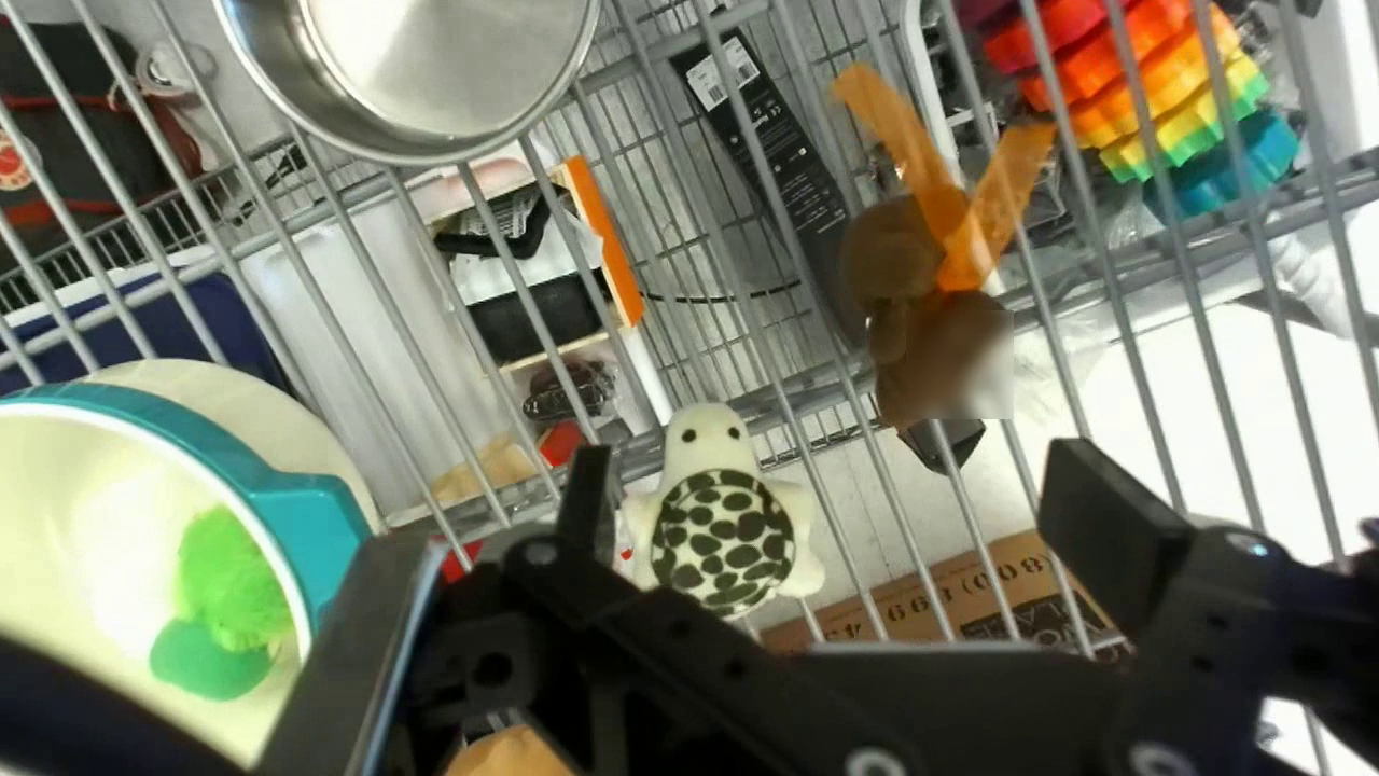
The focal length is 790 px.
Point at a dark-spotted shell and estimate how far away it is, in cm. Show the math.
Position in the image: (725, 534)
Edges: (661, 504), (788, 574)
Size in the image = sqrt((788 - 661)**2 + (574 - 504)**2) = 145 px
Physical size ~ 4.7 cm
Distance = focal length * physical size / size in the image = 790 * 4.7 / 145 = 25.6 cm
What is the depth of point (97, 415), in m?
0.196
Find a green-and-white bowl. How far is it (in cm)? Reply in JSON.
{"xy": [296, 507], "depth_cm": 20.7}
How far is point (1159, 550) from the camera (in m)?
0.125
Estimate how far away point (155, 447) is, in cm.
19.7
